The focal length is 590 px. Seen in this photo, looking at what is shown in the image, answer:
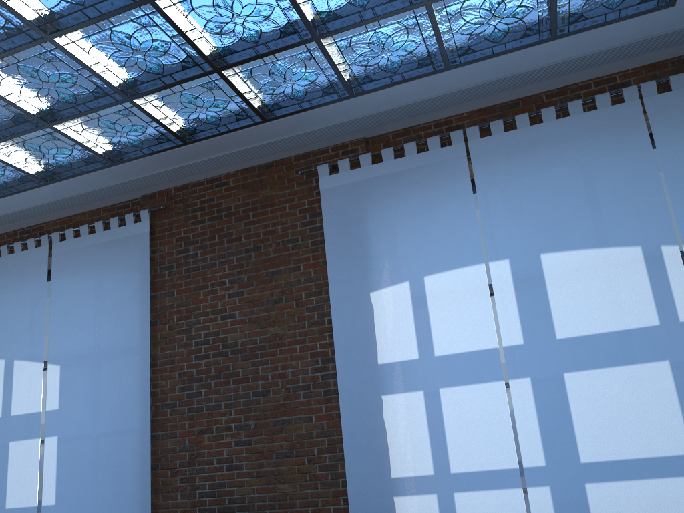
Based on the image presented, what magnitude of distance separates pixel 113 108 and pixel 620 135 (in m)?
3.90

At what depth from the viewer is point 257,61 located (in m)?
4.21

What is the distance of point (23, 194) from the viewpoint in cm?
581

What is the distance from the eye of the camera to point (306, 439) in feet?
16.0

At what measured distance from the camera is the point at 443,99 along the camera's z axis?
4.86 meters

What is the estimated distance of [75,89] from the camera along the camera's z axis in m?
4.32

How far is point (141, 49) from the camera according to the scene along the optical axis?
13.0 ft

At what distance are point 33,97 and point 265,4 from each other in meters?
1.96

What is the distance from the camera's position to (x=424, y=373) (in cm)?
461

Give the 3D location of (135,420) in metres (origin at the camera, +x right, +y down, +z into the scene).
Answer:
(-1.88, 1.28, 5.40)

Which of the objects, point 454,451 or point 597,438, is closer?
point 597,438

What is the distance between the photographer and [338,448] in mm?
4783

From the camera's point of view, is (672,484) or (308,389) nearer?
(672,484)

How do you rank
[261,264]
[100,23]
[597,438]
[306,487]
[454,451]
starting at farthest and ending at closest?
[261,264], [306,487], [454,451], [597,438], [100,23]

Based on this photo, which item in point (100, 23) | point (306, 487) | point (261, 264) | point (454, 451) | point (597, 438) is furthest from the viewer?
point (261, 264)

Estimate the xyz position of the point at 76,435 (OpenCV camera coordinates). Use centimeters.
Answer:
(-250, 147, 558)

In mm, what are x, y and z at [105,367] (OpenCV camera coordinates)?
(-2252, 829, 5644)

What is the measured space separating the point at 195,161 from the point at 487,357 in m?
3.15

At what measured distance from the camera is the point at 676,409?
13.1 ft

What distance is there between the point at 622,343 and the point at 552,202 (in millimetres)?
1176

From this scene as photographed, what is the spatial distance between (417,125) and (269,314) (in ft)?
6.99

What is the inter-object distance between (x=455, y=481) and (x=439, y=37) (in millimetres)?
3188

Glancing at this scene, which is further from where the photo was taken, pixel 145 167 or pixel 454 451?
pixel 145 167
